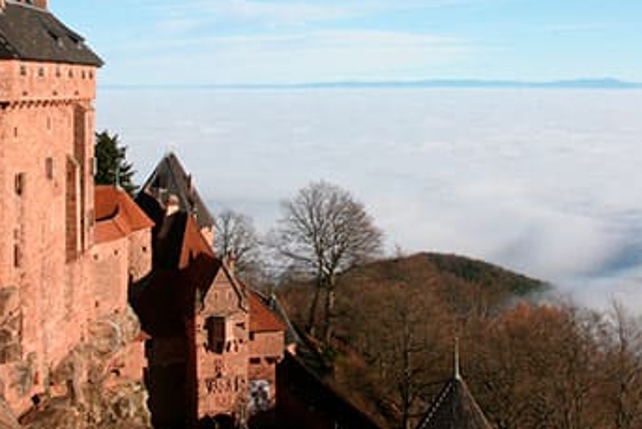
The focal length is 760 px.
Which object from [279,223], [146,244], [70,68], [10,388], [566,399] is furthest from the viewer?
[279,223]

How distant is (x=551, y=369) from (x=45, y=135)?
84.9 feet

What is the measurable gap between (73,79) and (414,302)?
26310 mm

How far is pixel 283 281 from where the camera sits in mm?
65081

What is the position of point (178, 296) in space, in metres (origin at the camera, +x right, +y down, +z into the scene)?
(-6.23, 3.53, 34.32)

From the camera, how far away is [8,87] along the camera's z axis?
64.4ft

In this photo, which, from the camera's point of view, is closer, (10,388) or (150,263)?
(10,388)

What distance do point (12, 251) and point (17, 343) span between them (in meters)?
2.42

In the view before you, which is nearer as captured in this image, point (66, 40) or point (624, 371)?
point (66, 40)

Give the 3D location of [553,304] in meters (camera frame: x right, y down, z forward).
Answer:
(18.49, 7.01, 61.41)

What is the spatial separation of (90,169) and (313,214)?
28.2 metres

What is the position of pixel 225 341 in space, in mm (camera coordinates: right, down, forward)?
(-3866, 5093, 31995)

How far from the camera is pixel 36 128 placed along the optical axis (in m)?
22.3

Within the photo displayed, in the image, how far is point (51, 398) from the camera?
1019 inches

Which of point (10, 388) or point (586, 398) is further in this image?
point (586, 398)

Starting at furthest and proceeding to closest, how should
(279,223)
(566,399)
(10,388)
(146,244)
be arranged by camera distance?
1. (279,223)
2. (146,244)
3. (566,399)
4. (10,388)

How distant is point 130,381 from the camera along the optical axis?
31.6 meters

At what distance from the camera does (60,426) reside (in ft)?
82.2

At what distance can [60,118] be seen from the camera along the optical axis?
25198 millimetres

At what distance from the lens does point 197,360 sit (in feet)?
105

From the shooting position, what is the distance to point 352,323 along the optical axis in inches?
2120

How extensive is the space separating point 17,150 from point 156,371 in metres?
15.3

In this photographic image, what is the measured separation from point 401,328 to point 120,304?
702 inches
